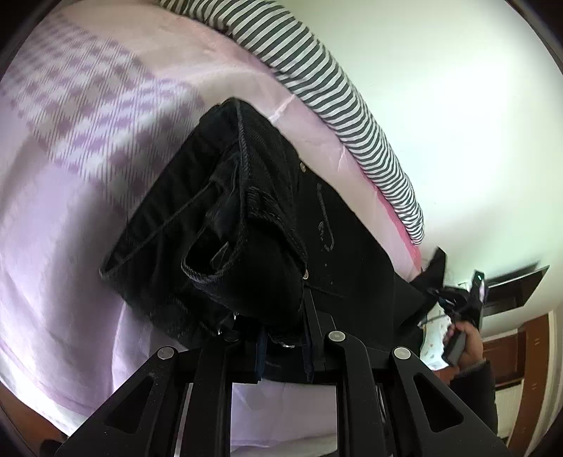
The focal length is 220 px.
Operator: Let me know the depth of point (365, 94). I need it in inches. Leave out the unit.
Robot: 18.2
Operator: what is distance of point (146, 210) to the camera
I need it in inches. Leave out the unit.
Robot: 4.9
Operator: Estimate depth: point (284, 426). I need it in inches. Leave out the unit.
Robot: 6.6
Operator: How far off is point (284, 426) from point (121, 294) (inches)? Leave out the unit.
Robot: 7.9
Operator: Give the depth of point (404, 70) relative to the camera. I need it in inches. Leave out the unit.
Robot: 14.5
